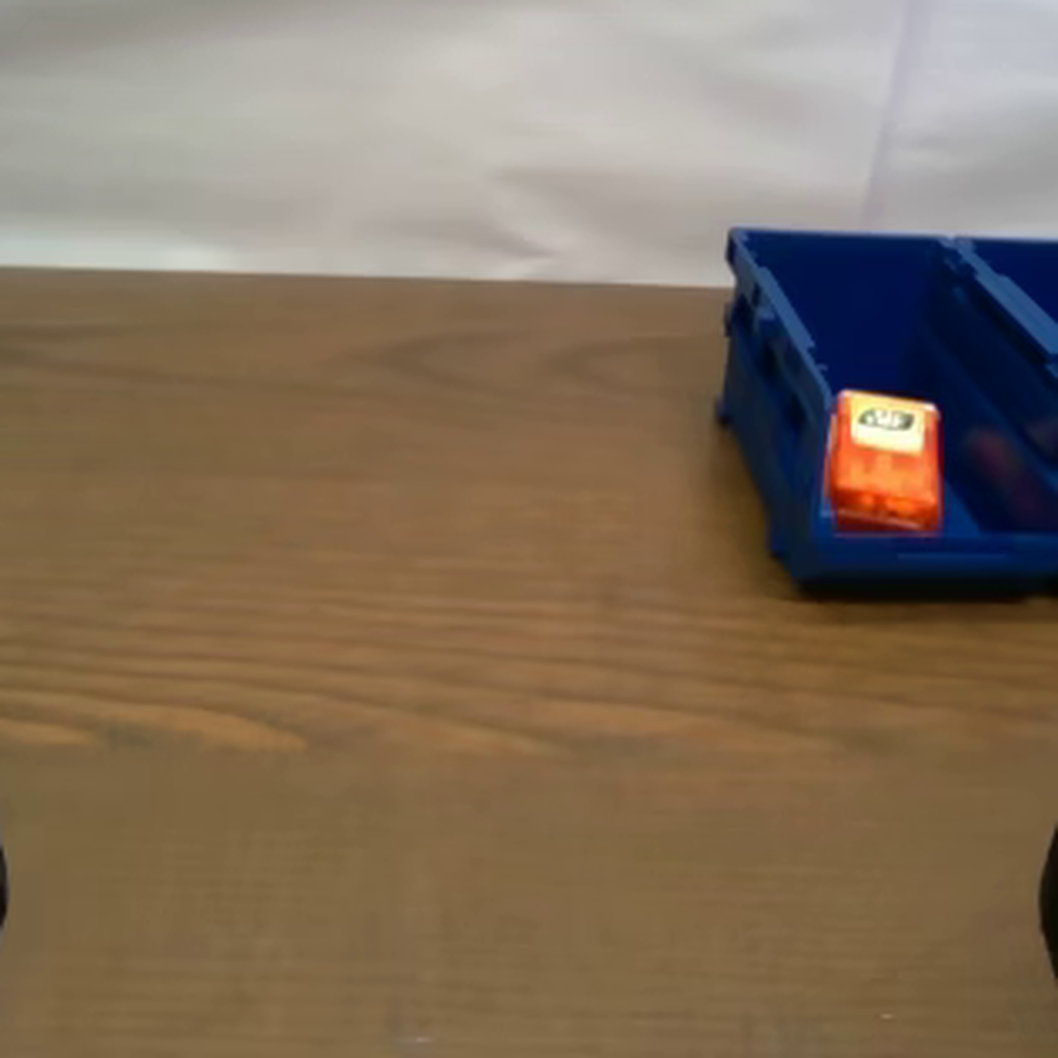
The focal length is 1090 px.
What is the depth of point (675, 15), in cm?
54.0
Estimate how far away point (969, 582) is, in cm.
39.0
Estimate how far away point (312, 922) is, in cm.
27.5
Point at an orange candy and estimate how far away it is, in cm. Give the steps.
Pixel: (882, 435)
Endpoints: (829, 459), (939, 463)
Apparent span = √((939 − 829)² + (463 − 459)²) = 110 px
Physical span ≈ 3.9 cm
Depth = focal length × physical span ÷ apparent span = 1090 × 3.9 ÷ 110 = 38.6 cm
